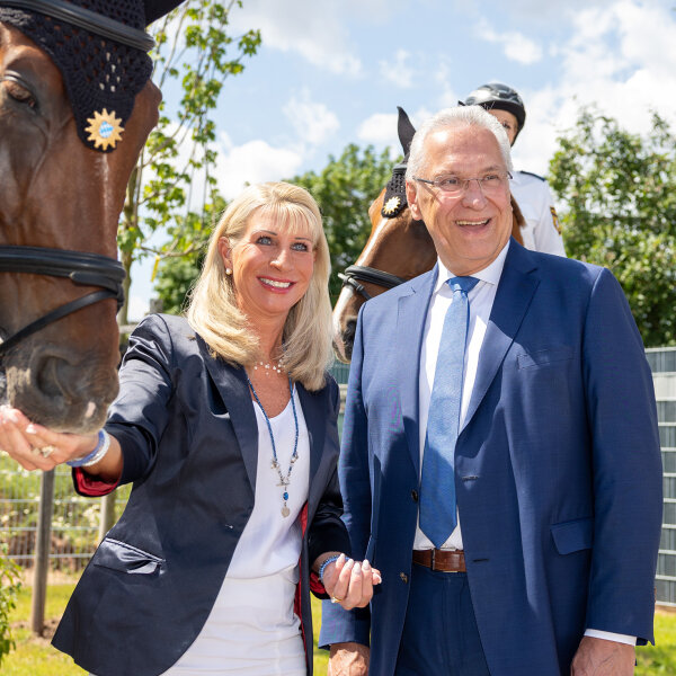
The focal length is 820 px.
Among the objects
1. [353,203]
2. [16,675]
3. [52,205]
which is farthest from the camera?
[353,203]

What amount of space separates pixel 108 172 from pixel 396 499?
4.55 feet

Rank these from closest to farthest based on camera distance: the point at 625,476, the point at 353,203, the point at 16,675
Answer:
the point at 625,476
the point at 16,675
the point at 353,203

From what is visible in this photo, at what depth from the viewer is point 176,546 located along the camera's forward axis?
248cm

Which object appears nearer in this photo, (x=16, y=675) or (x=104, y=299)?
(x=104, y=299)

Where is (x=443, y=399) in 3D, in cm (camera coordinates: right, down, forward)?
(34, 20, 261)

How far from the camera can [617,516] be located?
2.34 meters

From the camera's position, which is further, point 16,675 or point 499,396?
point 16,675

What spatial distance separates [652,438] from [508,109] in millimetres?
2644

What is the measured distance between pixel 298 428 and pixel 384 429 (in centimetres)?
30

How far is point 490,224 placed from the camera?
2764mm

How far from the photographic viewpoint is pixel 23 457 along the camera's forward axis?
6.05 feet

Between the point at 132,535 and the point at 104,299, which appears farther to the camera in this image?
the point at 132,535

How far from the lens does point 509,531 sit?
2.45 metres

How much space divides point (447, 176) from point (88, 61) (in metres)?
1.28

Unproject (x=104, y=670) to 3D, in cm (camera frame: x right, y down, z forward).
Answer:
(-68, 97, 237)

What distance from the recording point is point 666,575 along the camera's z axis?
8680 mm

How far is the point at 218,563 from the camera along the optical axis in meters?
2.48

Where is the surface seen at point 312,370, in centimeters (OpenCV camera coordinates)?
(-9, 12, 296)

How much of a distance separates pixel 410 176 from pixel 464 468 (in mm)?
1110

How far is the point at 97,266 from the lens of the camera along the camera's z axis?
196 centimetres

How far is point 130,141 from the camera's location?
2133mm

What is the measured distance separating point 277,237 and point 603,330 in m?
1.15
